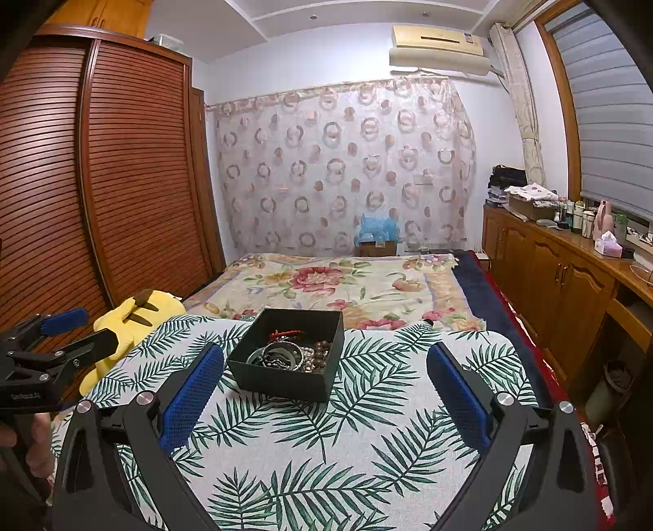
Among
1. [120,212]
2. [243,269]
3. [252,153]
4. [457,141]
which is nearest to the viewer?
[120,212]

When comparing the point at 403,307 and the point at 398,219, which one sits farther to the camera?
the point at 398,219

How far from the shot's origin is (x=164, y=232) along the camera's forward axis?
1.03 m

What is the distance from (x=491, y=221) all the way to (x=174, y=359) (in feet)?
7.22

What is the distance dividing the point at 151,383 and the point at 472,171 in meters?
2.35

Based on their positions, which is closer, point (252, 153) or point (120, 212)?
point (120, 212)

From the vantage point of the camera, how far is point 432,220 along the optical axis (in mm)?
1962

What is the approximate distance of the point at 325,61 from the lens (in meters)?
1.60

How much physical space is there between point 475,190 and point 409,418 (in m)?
2.16

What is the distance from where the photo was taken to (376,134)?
180.6 centimetres

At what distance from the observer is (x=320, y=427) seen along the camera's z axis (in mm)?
246

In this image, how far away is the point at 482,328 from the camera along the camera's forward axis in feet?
2.45

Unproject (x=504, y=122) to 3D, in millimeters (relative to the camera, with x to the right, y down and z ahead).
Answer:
(1562, -1337, 1463)

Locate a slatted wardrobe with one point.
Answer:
(102, 184)

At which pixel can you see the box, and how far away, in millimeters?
(286, 380), 271 millimeters

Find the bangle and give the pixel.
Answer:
(282, 354)

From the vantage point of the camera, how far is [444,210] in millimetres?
1900

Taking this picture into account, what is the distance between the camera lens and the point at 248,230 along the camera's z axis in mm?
2306

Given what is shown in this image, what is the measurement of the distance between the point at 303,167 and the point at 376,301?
147.1 cm

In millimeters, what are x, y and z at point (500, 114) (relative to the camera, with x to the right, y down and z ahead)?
(1532, -1403, 1443)
